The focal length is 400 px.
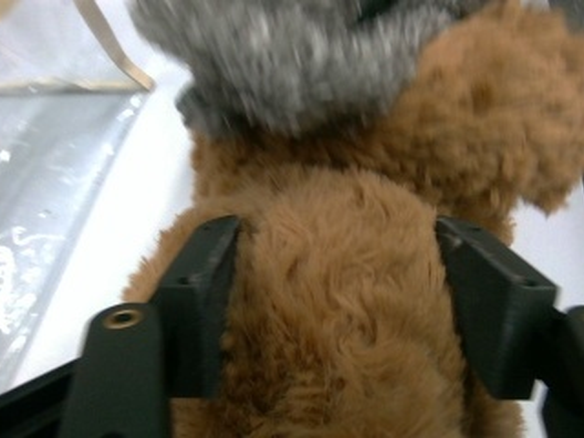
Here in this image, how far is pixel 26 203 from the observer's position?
268 millimetres

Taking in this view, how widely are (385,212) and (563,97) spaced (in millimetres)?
61

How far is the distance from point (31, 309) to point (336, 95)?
21.5 cm

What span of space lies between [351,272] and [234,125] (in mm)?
67

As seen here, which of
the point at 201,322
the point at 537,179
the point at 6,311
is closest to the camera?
the point at 201,322

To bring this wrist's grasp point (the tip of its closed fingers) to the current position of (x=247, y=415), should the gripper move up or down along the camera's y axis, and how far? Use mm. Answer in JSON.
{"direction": "down", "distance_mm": 32}

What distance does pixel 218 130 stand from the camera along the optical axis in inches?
5.11

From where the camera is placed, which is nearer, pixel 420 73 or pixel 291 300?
pixel 291 300

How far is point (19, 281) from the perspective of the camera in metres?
0.238

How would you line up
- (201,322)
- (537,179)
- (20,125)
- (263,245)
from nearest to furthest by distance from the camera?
(201,322) < (263,245) < (537,179) < (20,125)

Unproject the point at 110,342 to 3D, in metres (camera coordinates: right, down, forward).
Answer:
(-0.027, 0.018, 0.059)

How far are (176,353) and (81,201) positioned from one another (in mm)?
227

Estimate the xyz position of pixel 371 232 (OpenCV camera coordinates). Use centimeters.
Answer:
(1.9, 0.3, 9.4)

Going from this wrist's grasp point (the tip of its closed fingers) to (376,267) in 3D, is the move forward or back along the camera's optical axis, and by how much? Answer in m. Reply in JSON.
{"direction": "back", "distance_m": 0.025}

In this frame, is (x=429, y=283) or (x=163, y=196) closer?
(x=429, y=283)

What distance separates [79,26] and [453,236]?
0.406m

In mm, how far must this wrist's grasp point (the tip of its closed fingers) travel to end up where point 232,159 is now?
48

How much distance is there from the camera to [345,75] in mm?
114

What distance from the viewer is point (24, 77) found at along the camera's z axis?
0.338 m

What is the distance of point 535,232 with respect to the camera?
0.679ft

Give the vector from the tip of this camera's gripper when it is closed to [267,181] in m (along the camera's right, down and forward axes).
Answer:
(-0.020, -0.019, 0.011)

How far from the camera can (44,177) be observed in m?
0.278

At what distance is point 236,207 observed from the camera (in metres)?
0.113

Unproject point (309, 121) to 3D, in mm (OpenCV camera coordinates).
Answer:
(5, -30, 123)

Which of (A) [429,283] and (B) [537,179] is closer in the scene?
(A) [429,283]

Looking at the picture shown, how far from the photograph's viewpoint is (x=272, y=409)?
79 mm
